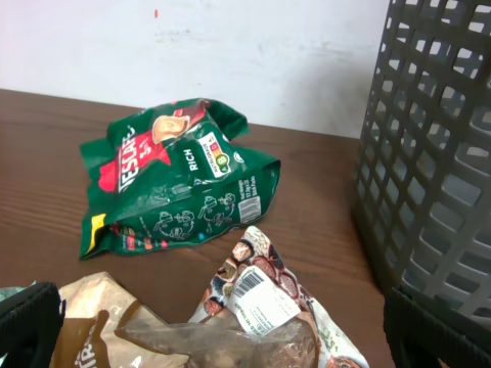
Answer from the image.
[request] Which would survive longer if the image were gradually cropped from the left: the patterned packet at <257, 302> or the green pack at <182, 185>?
[reply] the patterned packet
[request] In the camera image, which side of the brown packet at <102, 307>, right or left, is the one farther from the gripper?
[reply] left
[request] Turning the camera which way, left or right, would fail to move the brown packet at <102, 307> toward the centre of the frame?
[reply] right
[request] If the patterned packet at <257, 302> and the green pack swapped places, would the patterned packet at <257, 302> end up farther right in the picture?
[reply] no
